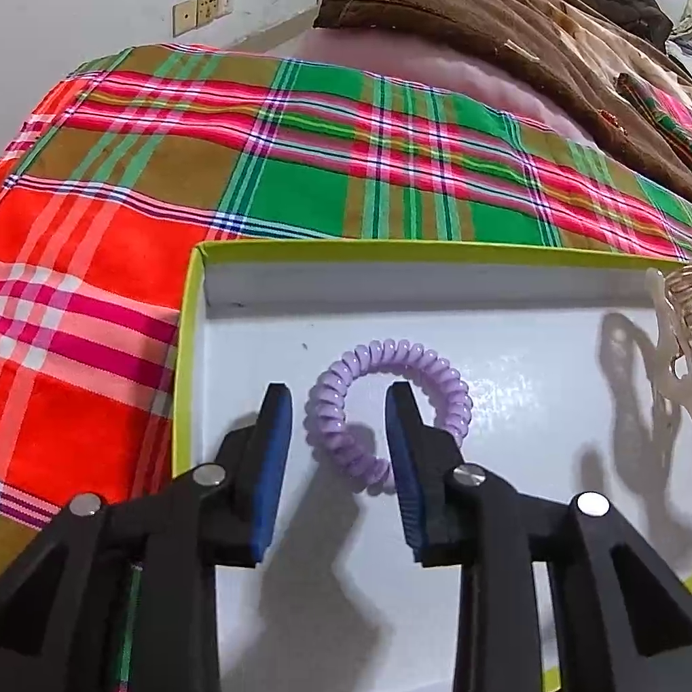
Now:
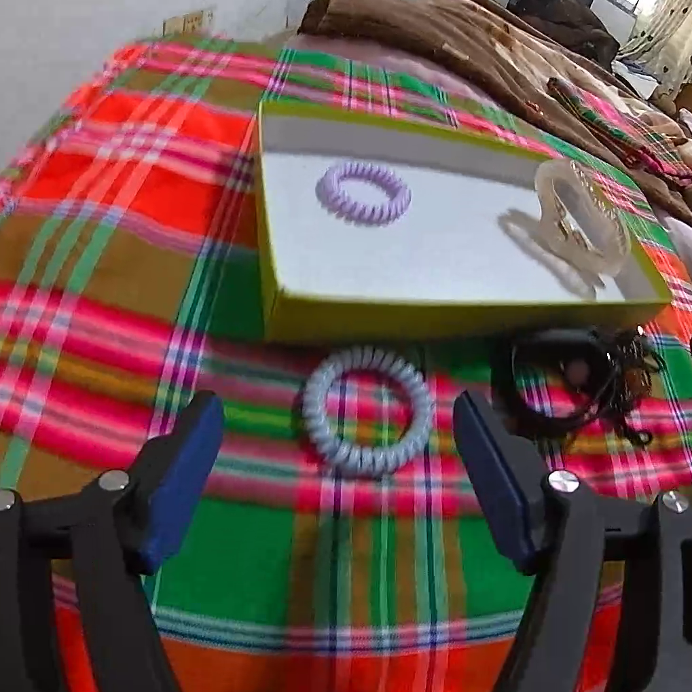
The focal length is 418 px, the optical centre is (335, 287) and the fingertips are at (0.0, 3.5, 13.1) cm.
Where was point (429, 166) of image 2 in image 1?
[518, 305]
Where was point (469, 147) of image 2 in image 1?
[572, 270]
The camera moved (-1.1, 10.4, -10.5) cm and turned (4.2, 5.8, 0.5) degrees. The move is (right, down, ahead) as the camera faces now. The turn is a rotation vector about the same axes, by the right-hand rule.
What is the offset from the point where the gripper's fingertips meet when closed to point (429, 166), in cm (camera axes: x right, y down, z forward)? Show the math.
In image 1: (518, 305)
Lens distortion: small
With the camera's turn undone = (518, 305) rotated by (-4.2, -5.8, -0.5) degrees = (471, 333)
Shift in y = 333 - 166 = 167 px
Pixels from centre = 333 - 287 = 46 px
Depth = (focal length * move down - pixels from centre * move ahead) / shift = (418 * 10.4 - 46 * (-10.5)) / 167 = (4347.2 - (-483)) / 167 = 4830.2 / 167 = 28.9 cm
Right of the camera ≈ 6.8 cm
Down from the camera ≈ -8.8 cm
From the fingertips = (right, down, depth) - fingertips = (6.8, -8.8, 28.9) - (0.0, 3.5, 13.1) = (6.8, -12.3, 15.8) cm
Between the fingers? no
